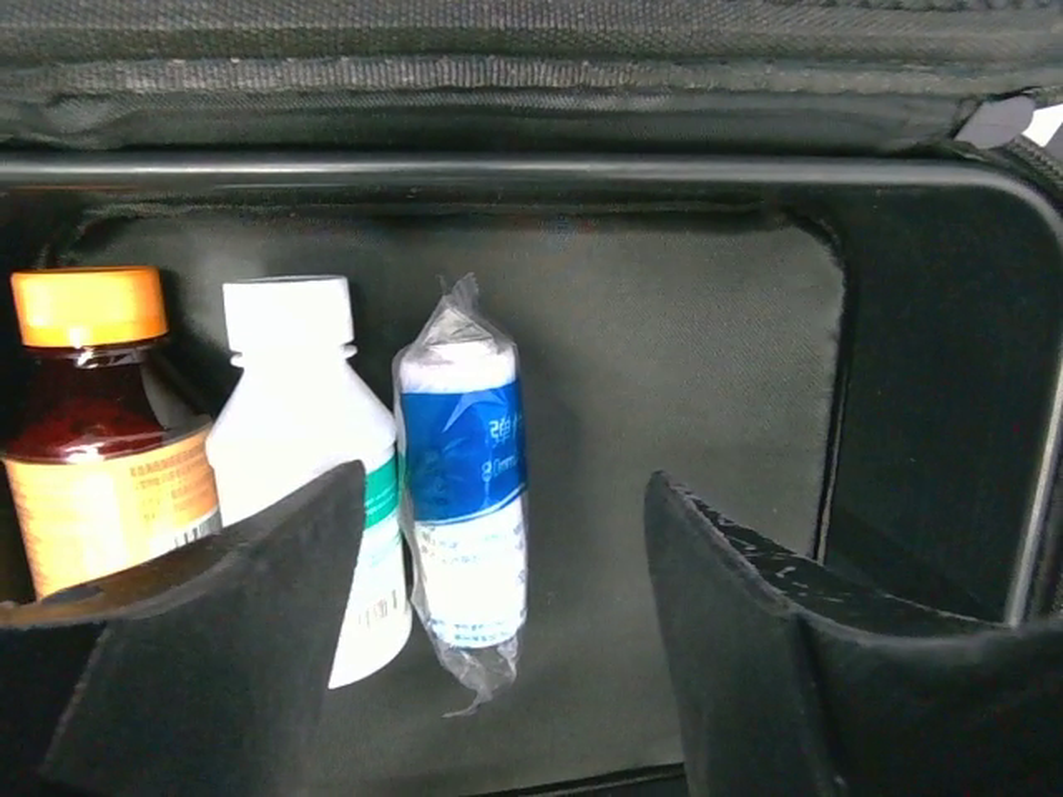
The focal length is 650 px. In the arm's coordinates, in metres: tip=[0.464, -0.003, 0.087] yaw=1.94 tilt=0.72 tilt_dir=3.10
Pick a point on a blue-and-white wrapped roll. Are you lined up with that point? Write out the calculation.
Blue-and-white wrapped roll: at (465, 498)
Going straight down, the gripper lands at: (485, 458)
Gap right in the image ≈ -0.006 m
Gap up in the image ≈ -0.010 m
Image right, in the arm's axes = (cos(yaw), sin(yaw)) = (cos(1.94), sin(1.94)) = (-0.361, 0.933)
Image up, in the arm's axes = (-sin(yaw), cos(yaw)) = (-0.933, -0.361)
Move = gap right * image right + gap up * image up = -0.006 * (-0.361, 0.933) + (-0.010) * (-0.933, -0.361) = (0.011, -0.002) m
Goal = tip + move = (0.464, -0.003) + (0.011, -0.002) = (0.475, -0.005) m
Length of the move = sqrt(0.011^2 + (-0.002)^2) = 0.011 m
Lined up (within 0.02 m)? 0.011 < 0.02, so yes
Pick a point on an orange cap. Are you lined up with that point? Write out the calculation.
Orange cap: at (92, 309)
Going straight down, the gripper lands at: (485, 458)
Gap right in the image ≈ -0.086 m
Gap up in the image ≈ 0.040 m
Image right, in the arm's axes = (cos(yaw), sin(yaw)) = (cos(1.94), sin(1.94)) = (-0.361, 0.933)
Image up, in the arm's axes = (-sin(yaw), cos(yaw)) = (-0.933, -0.361)
Move = gap right * image right + gap up * image up = -0.086 * (-0.361, 0.933) + 0.040 * (-0.933, -0.361) = (-0.006, -0.095) m
Goal = tip + move = (0.464, -0.003) + (-0.006, -0.095) = (0.458, -0.098) m
Length of the move = sqrt((-0.006)^2 + (-0.095)^2) = 0.095 m
Lined up (within 0.02 m)? 0.095 >= 0.02, so no
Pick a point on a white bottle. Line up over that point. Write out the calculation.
White bottle: at (308, 449)
Going straight down, the gripper lands at: (485, 458)
Gap right in the image ≈ -0.042 m
Gap up in the image ≈ 0.008 m
Image right, in the arm's axes = (cos(yaw), sin(yaw)) = (cos(1.94), sin(1.94)) = (-0.361, 0.933)
Image up, in the arm's axes = (-sin(yaw), cos(yaw)) = (-0.933, -0.361)
Move = gap right * image right + gap up * image up = -0.042 * (-0.361, 0.933) + 0.008 * (-0.933, -0.361) = (0.008, -0.042) m
Goal = tip + move = (0.464, -0.003) + (0.008, -0.042) = (0.472, -0.045) m
Length of the move = sqrt(0.008^2 + (-0.042)^2) = 0.043 m
Lined up to begin with (within 0.02 m)? 0.043 >= 0.02, so no
